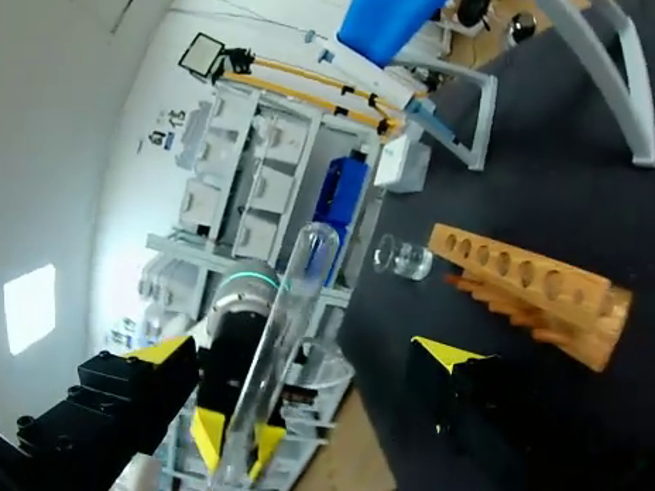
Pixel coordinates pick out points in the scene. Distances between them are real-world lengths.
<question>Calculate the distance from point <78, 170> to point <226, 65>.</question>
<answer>My estimate is 144.0cm.</answer>
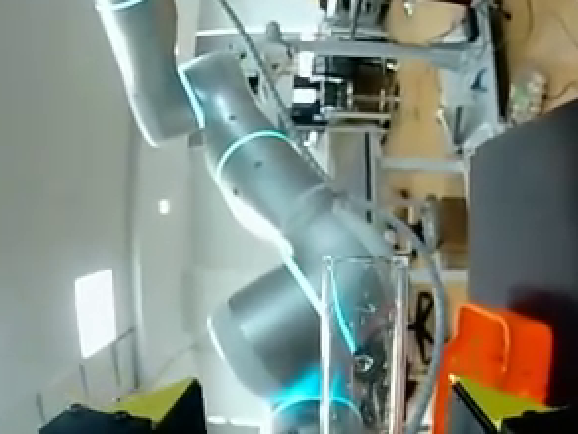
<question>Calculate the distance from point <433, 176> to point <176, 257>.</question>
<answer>My estimate is 318.3cm.</answer>
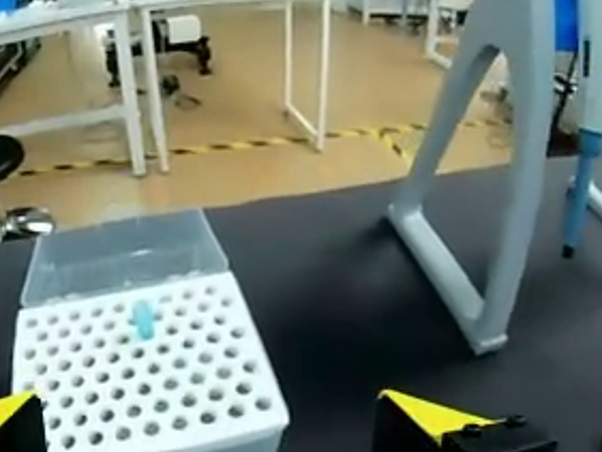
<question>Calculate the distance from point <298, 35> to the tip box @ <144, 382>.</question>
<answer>My estimate is 388.8cm.</answer>
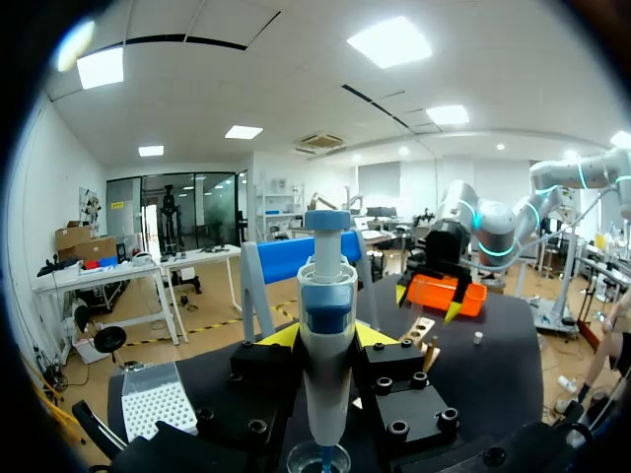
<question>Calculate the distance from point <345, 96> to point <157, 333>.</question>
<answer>My estimate is 354.3cm.</answer>
